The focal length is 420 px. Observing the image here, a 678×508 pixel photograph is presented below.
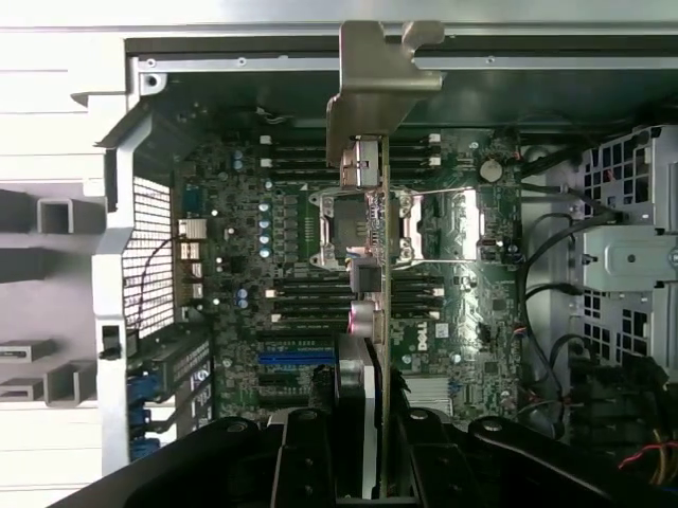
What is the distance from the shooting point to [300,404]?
383 millimetres

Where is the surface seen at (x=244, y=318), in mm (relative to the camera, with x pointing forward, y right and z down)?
(381, -86, 54)

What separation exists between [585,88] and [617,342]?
0.211m

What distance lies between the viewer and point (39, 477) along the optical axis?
397 millimetres

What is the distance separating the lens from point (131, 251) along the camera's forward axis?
0.819 ft

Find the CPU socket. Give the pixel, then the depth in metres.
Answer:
[348, 224], 0.376 metres

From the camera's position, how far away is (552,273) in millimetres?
397

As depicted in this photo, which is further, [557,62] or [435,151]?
[435,151]

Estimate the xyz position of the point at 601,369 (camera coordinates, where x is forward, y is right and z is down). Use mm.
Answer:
(318, 203, 86)

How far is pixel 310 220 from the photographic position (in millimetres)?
378

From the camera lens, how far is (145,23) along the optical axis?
0.224m

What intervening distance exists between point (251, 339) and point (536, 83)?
0.984 ft

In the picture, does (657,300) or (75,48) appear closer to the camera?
(75,48)

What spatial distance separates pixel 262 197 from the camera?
377 millimetres

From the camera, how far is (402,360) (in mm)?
382

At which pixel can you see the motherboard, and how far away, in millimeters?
(457, 316), 382 millimeters

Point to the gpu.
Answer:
(373, 94)

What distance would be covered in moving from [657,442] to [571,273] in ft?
0.502

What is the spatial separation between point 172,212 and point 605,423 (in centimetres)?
37.9

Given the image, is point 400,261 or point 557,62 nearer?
point 557,62
